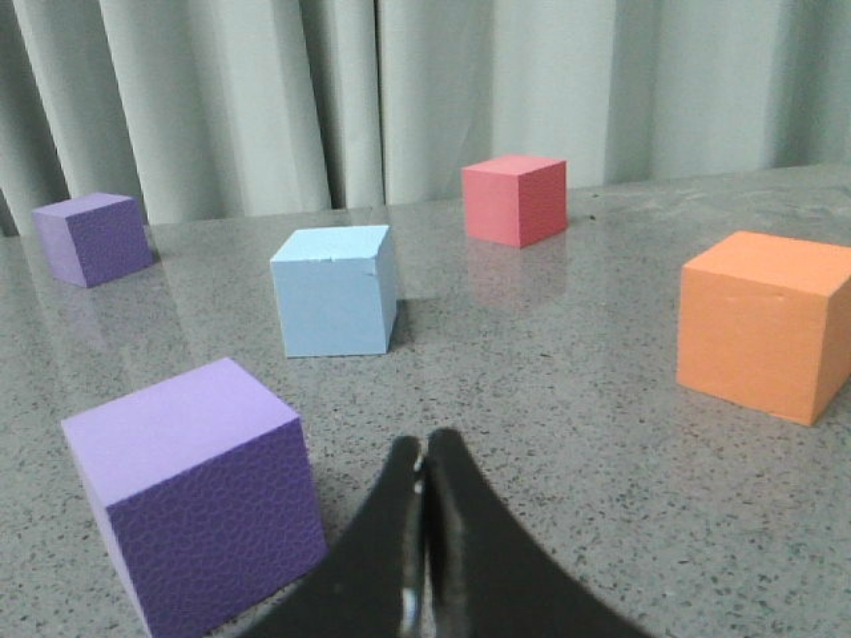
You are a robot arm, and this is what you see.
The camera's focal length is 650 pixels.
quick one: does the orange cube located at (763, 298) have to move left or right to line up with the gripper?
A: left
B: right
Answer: A
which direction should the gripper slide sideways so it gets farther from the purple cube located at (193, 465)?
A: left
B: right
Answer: B
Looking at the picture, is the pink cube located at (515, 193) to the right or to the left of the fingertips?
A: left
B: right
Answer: B
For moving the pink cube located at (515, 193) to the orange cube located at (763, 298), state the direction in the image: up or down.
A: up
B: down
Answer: B
